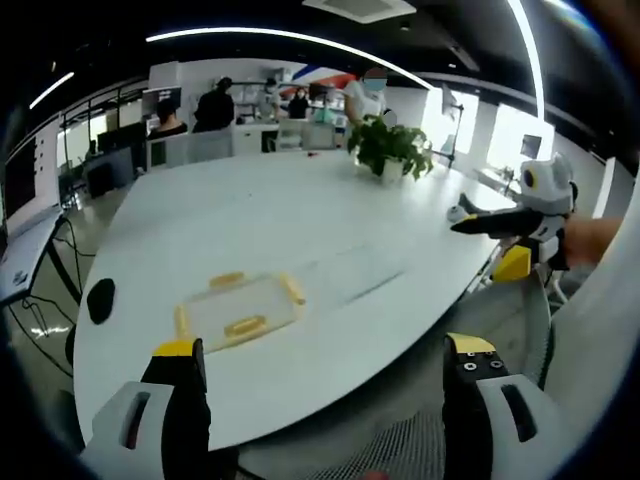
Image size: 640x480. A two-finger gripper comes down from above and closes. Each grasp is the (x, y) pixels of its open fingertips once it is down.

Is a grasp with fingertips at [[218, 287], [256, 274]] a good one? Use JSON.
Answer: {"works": false, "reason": "finger_hits_object"}

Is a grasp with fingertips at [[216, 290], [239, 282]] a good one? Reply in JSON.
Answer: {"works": false, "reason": "too_narrow"}

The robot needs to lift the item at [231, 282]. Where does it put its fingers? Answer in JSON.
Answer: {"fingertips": [[208, 291], [247, 279]]}

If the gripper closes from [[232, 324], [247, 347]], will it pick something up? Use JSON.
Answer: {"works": true}

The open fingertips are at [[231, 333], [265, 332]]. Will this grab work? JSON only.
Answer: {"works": false, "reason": "finger_hits_object"}

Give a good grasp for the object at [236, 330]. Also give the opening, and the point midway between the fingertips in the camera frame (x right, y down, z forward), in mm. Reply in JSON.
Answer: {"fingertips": [[236, 320], [250, 350]], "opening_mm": 52, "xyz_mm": [-110, 127, 250]}

